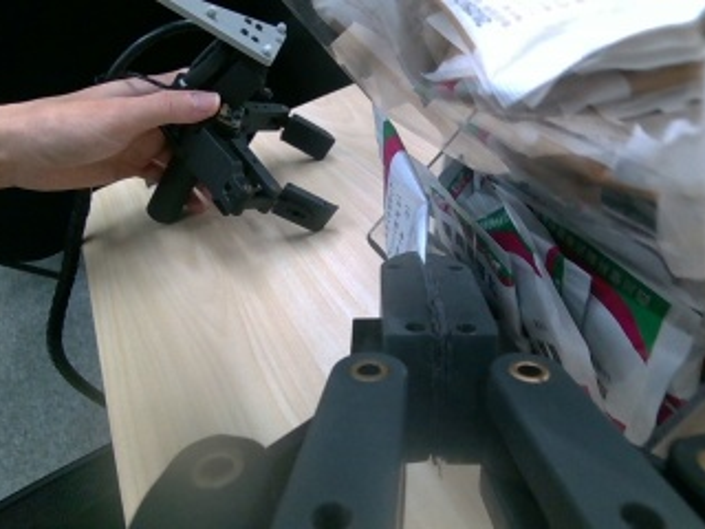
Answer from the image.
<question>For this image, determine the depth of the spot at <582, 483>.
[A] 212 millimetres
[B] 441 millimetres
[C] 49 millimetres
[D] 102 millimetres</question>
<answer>[C]</answer>
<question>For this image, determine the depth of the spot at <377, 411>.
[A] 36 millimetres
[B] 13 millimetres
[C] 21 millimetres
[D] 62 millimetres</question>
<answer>[D]</answer>
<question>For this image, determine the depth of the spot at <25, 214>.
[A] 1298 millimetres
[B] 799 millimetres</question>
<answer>[A]</answer>
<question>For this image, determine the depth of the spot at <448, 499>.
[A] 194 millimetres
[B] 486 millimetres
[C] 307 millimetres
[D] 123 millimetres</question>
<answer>[A]</answer>
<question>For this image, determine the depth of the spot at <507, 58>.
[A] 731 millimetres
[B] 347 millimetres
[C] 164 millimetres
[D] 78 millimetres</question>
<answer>[D]</answer>
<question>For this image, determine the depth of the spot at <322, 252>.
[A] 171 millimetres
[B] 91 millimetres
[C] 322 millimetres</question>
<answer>[C]</answer>
